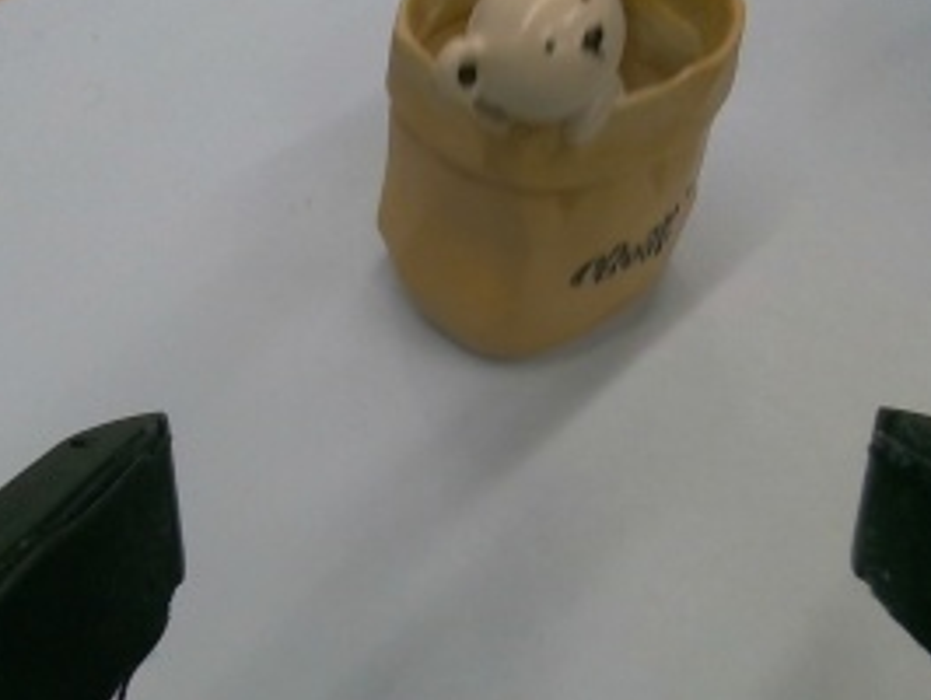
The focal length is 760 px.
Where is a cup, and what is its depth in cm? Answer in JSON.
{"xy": [551, 190], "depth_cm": 15.8}
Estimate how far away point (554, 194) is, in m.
0.16
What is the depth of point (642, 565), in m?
0.18
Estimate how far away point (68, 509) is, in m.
0.07
